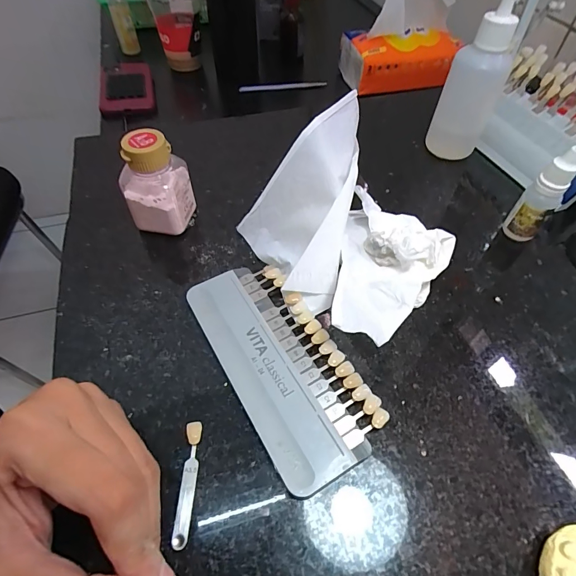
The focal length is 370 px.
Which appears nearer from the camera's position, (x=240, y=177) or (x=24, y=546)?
(x=24, y=546)

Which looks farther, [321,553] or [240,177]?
[240,177]

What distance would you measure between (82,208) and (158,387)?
192mm

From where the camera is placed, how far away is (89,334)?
241mm

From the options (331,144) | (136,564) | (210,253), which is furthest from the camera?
(210,253)

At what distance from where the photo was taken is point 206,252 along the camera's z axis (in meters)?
0.287

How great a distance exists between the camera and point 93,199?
1.070 ft

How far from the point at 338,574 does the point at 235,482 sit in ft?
0.206

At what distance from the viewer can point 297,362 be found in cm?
22.7

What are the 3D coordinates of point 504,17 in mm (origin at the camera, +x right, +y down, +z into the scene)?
(165, -206, 282)

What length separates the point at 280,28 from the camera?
68.5 centimetres

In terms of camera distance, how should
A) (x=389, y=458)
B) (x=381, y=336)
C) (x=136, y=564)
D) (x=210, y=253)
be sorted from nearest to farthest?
(x=136, y=564), (x=389, y=458), (x=381, y=336), (x=210, y=253)

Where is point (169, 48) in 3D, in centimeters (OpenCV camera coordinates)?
(-19.9, -40.3, 62.3)

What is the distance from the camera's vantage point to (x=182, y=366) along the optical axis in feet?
0.753

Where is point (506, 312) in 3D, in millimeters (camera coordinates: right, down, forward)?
(152, 17, 257)

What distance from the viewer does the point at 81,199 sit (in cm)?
32.6

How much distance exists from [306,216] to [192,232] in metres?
0.098

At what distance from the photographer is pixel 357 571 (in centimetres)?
17.0

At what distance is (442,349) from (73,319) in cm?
24.5

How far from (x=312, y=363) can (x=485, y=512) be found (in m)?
0.114

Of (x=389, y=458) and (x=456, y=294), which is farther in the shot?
(x=456, y=294)

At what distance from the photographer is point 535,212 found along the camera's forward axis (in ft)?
0.906

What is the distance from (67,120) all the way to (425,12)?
106.7 centimetres
